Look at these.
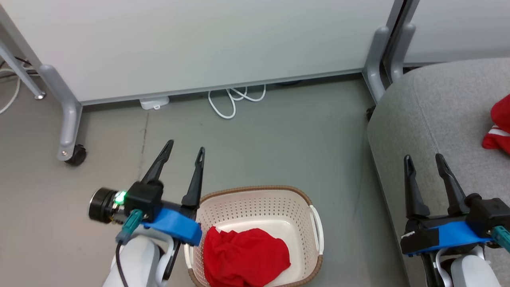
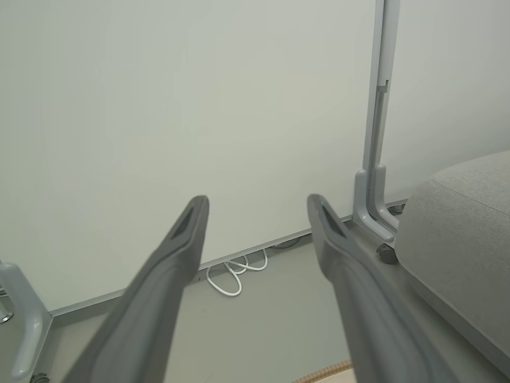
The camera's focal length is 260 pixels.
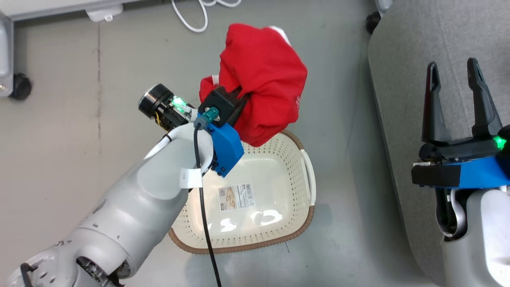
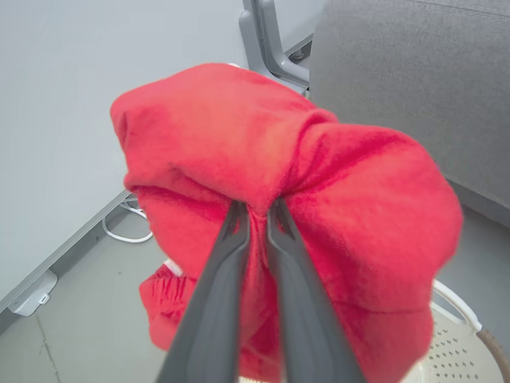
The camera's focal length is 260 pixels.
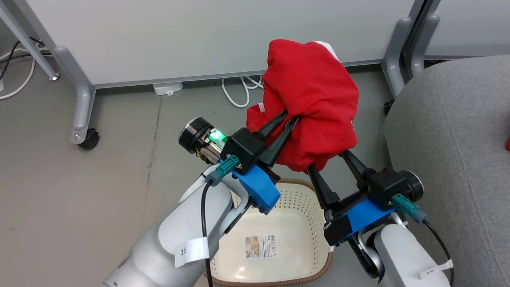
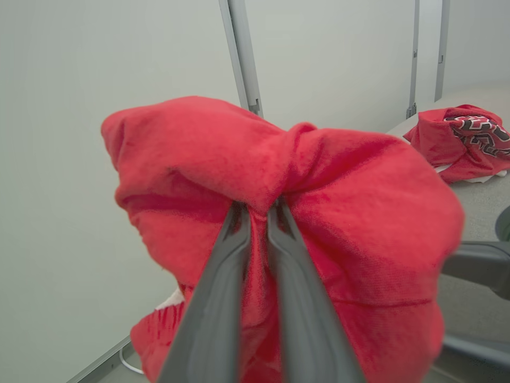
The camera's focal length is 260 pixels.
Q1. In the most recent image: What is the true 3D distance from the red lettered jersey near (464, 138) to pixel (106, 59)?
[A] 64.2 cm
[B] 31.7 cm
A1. [A] 64.2 cm

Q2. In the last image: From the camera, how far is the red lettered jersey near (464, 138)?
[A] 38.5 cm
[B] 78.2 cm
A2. [A] 38.5 cm

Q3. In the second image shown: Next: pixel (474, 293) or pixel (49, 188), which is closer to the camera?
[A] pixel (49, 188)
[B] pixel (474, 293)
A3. [B] pixel (474, 293)

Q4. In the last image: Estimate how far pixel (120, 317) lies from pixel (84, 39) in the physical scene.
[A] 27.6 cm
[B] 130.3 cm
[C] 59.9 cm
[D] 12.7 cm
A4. [C] 59.9 cm

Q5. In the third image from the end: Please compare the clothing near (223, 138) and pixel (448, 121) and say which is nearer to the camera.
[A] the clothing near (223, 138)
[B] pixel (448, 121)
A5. [A] the clothing near (223, 138)

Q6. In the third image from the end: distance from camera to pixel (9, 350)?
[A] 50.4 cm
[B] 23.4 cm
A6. [A] 50.4 cm

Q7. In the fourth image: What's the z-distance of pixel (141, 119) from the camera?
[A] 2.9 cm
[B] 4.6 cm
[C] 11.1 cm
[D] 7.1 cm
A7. [C] 11.1 cm

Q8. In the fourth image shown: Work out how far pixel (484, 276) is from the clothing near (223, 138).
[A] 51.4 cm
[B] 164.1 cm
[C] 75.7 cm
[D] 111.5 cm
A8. [A] 51.4 cm

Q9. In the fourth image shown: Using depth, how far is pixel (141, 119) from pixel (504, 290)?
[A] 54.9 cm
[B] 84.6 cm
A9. [A] 54.9 cm

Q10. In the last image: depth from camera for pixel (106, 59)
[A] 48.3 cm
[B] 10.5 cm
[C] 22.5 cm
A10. [A] 48.3 cm

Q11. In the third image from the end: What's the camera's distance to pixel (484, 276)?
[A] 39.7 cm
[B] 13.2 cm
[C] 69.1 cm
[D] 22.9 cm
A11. [A] 39.7 cm

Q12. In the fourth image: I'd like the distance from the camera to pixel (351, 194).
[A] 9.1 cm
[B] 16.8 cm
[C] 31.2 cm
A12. [A] 9.1 cm

